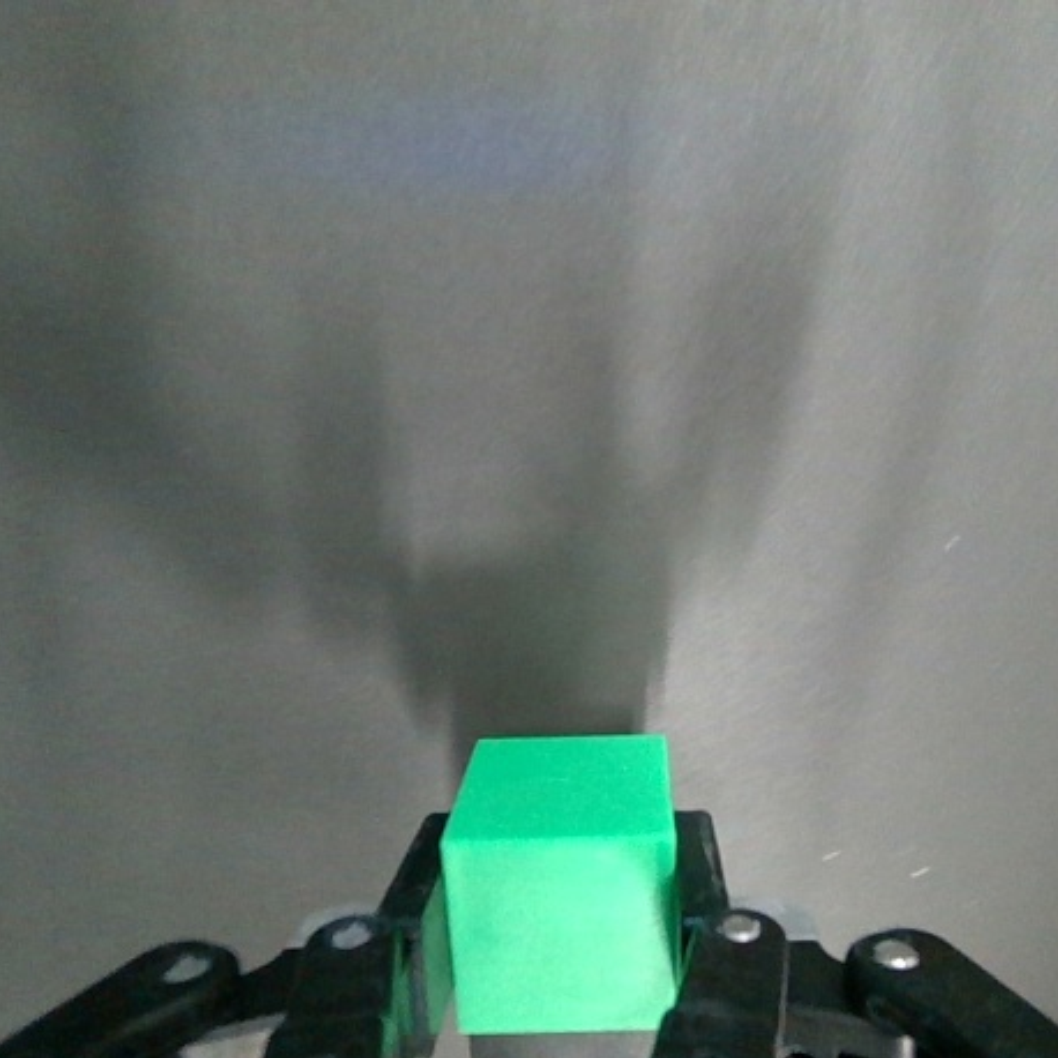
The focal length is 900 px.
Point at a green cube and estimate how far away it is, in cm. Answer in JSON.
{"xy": [560, 837], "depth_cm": 13.6}
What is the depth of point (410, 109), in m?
0.14
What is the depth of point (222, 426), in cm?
15.9
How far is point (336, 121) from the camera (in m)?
0.14
